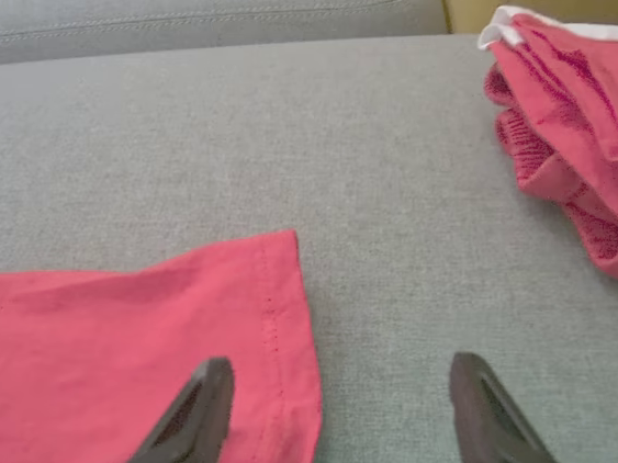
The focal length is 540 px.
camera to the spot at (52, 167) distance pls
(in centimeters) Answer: 28.9 centimeters
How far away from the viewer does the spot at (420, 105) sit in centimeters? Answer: 30.8 centimeters
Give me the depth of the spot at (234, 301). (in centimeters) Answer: 19.4 centimeters
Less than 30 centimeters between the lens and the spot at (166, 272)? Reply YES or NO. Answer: YES
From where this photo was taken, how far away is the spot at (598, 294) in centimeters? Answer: 20.0 centimeters
